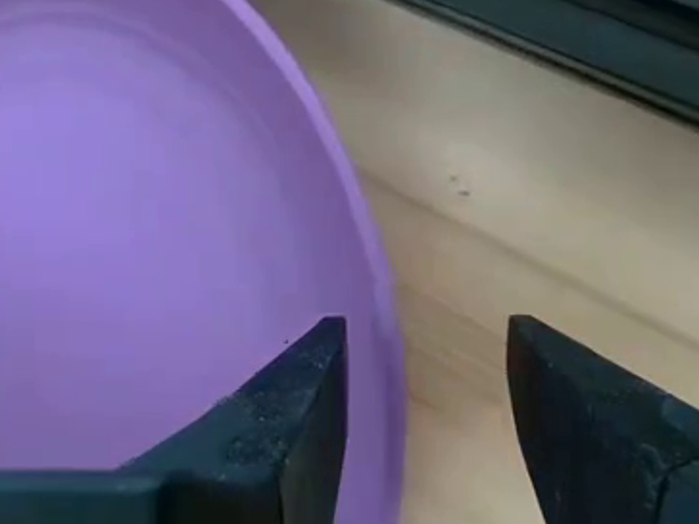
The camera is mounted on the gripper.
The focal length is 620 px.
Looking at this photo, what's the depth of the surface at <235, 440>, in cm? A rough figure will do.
7 centimetres

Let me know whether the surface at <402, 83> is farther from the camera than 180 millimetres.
nope

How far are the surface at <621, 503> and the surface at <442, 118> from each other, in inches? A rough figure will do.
3 inches

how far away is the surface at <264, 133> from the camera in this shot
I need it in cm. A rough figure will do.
13 centimetres

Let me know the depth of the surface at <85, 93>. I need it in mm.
144 millimetres

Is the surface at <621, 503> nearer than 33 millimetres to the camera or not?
nope

